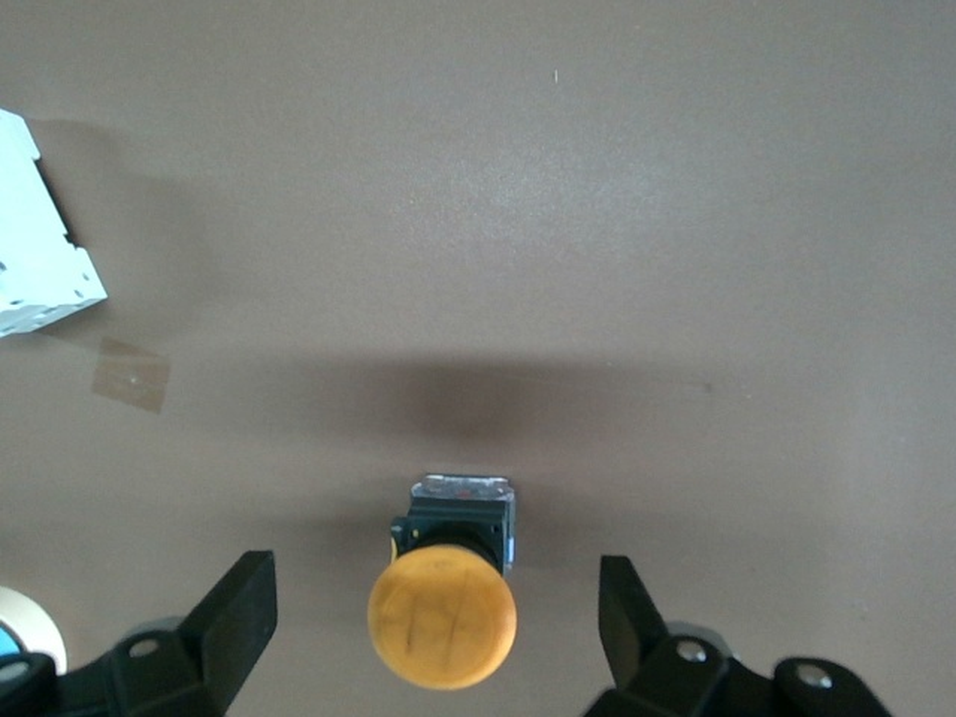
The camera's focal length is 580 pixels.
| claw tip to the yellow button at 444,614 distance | 1.8 cm |
